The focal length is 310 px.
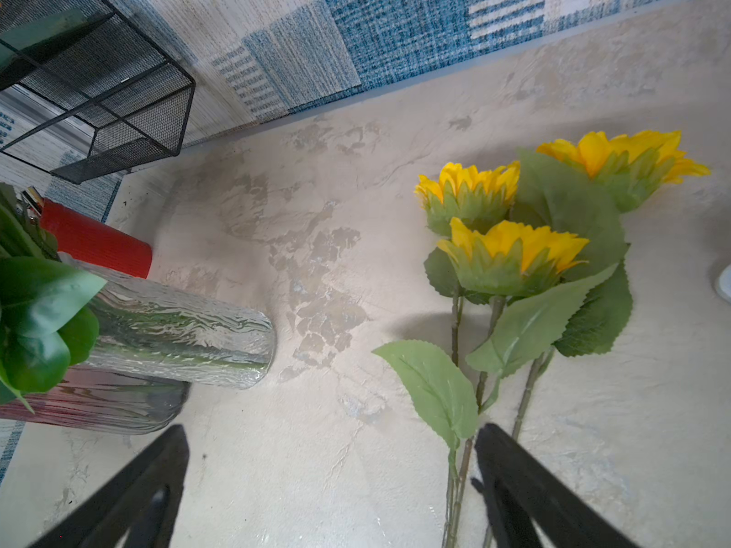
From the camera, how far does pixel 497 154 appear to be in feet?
1.016

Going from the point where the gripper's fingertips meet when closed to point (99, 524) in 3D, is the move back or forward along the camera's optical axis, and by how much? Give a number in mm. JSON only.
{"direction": "back", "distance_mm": 39}

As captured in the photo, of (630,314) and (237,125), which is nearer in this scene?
(630,314)

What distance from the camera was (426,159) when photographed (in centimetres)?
33.9

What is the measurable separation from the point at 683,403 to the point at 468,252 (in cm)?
15.2

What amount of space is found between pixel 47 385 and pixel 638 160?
372mm

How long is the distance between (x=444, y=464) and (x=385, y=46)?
42.1 centimetres

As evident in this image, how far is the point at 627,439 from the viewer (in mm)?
214

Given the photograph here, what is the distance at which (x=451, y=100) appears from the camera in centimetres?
35.0

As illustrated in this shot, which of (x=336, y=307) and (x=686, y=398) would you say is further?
(x=336, y=307)

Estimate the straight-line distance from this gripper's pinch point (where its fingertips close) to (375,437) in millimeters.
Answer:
194

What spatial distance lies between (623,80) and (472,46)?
0.158 meters

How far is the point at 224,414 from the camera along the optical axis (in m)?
0.338

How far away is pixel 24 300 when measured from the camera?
0.147 meters

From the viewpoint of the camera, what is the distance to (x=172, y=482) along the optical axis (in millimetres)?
83

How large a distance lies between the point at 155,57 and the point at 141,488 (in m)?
0.544

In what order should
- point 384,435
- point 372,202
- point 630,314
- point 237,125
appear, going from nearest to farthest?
point 630,314, point 384,435, point 372,202, point 237,125

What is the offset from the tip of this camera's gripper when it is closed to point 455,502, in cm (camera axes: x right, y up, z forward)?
(7.4, -10.6, 14.0)

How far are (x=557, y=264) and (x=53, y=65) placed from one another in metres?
0.730

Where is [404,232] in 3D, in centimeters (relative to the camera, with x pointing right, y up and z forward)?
(3.8, 4.0, 32.1)

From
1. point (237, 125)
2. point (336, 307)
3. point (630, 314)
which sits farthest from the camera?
point (237, 125)

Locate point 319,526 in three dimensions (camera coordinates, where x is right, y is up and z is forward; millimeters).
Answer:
(-41, -203, 264)

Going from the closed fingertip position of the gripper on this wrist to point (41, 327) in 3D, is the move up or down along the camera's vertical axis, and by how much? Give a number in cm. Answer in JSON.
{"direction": "up", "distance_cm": 2.2}

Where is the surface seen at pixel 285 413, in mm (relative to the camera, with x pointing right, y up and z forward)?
(-83, -133, 309)

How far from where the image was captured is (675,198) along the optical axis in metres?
0.246

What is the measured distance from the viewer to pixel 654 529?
0.198m

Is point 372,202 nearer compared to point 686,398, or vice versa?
point 686,398
